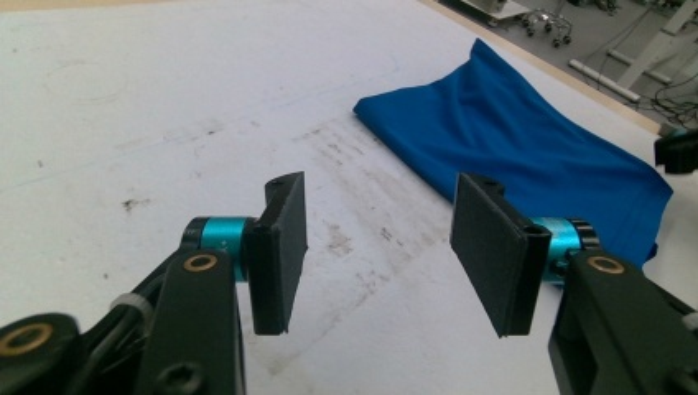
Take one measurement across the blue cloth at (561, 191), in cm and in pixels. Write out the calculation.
Physical span ≈ 22.2 cm
Edges: (420, 87), (648, 256)
Apparent span = √((648 − 420)² + (256 − 87)²) = 284 px
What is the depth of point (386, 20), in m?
0.46
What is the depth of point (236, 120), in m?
0.26
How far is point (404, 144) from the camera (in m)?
0.28
